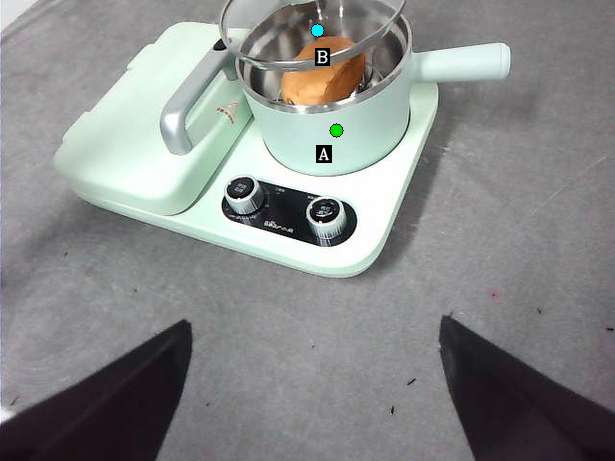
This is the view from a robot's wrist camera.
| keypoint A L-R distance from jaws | right 0.7 in |
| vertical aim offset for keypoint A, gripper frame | up 0.7 in |
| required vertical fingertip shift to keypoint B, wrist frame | up 3.9 in |
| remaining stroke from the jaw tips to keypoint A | 10.3 in |
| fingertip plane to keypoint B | 13.8 in |
